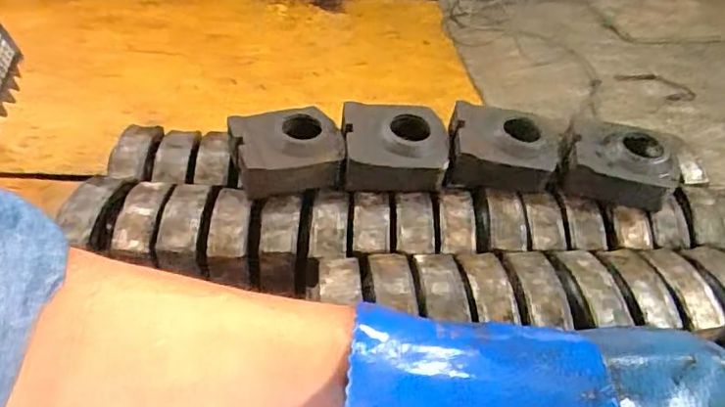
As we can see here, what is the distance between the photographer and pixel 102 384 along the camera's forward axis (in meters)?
0.246

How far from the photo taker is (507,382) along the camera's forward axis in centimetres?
25.0

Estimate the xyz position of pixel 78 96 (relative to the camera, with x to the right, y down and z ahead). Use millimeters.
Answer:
(-788, -298, 1565)

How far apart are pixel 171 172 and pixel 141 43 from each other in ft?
2.858

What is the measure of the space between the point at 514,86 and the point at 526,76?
0.134 m

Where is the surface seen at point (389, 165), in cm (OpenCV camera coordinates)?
(4.7, -6.6, 98.2)

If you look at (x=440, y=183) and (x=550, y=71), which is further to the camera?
(x=550, y=71)

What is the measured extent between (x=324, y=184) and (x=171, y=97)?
73.8 centimetres

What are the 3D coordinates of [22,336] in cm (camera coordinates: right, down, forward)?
(-14.1, 5.5, 23.4)

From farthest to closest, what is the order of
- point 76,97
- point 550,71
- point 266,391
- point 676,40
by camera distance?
point 676,40, point 550,71, point 76,97, point 266,391

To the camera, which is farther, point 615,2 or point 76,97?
point 615,2

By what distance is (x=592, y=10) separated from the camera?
80.45 inches

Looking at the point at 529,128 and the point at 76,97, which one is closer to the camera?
the point at 529,128

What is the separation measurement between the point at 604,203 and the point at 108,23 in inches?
63.02

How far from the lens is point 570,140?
40.71 inches

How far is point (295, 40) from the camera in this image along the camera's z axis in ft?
5.673

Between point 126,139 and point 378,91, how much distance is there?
75.7 cm

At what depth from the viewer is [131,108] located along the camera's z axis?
60.13 inches

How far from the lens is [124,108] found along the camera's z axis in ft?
5.007

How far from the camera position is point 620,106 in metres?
1.620

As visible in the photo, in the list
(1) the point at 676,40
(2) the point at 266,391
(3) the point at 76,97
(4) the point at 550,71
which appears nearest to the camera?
(2) the point at 266,391

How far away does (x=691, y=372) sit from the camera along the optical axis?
25.1 centimetres

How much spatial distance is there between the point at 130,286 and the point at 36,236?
4.7 centimetres
